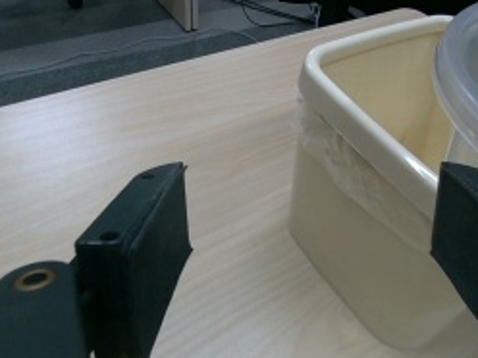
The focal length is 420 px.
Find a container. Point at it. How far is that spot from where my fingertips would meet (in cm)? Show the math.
Where the fingertips would meet: pixel (317, 191), depth ≈ 11.4 cm
Container: pixel (376, 129), depth ≈ 20.4 cm
Ahead = object depth − fingertip depth = 20.4 − 11.4 = 9.0 cm
Right of the fingertips ≈ 3.7 cm
Down from the fingertips ≈ -2.4 cm
Distance = √(ahead² + right² + down²) = √(9.0² + 3.7² + (-2.4)²) = 10.0 cm
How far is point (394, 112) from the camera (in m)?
0.338
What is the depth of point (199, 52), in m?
1.734
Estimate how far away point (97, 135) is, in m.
0.391
